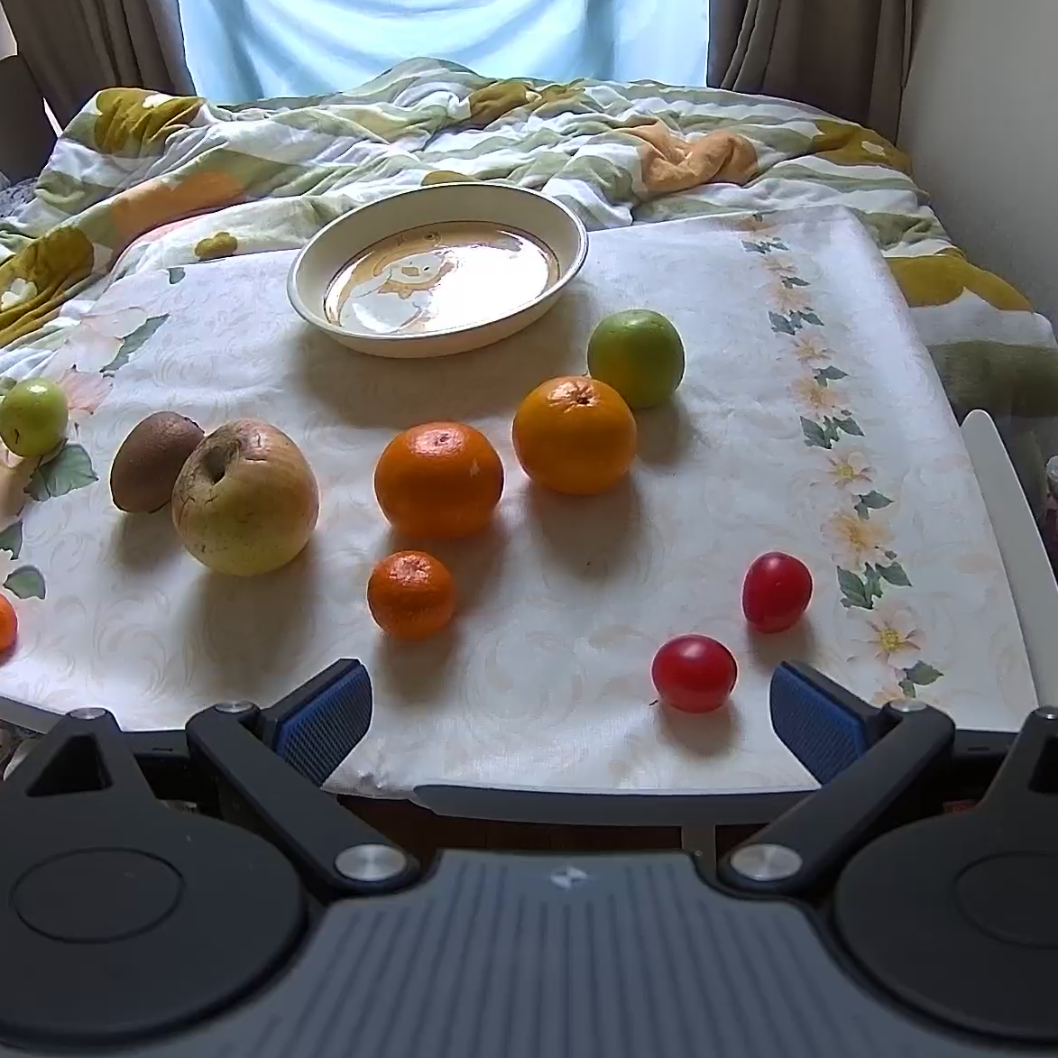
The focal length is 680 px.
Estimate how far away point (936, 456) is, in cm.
32.5
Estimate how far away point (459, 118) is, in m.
1.077
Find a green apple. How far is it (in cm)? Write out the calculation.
Position in the image: (637, 355)
Endpoints: (599, 322), (678, 387)
Apparent span = √((678 - 599)² + (387 - 322)²) = 102 px
Real span ≈ 5.4 cm
Depth = focal length × real span / apparent span = 680 × 5.4 / 102 = 36.0 cm
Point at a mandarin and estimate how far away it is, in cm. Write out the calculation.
Position in the image: (412, 593)
Endpoints: (367, 595), (457, 595)
Apparent span = 457 - 367 = 90 px
Real span ≈ 3.7 cm
Depth = focal length × real span / apparent span = 680 × 3.7 / 90 = 28.0 cm
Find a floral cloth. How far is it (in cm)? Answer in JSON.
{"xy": [647, 514], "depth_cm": 31.8}
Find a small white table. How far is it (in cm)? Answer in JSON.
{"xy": [1025, 585], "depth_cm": 26.1}
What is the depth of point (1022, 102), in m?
0.722
